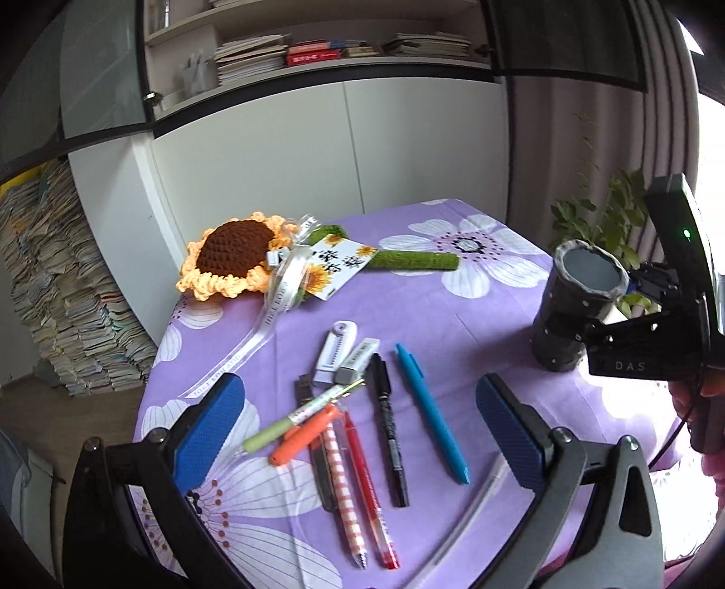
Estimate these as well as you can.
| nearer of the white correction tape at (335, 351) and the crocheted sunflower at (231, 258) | The white correction tape. |
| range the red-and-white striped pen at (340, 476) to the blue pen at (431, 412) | 83 millimetres. |
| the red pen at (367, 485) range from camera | 158 millimetres. |
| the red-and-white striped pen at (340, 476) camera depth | 165 millimetres. |
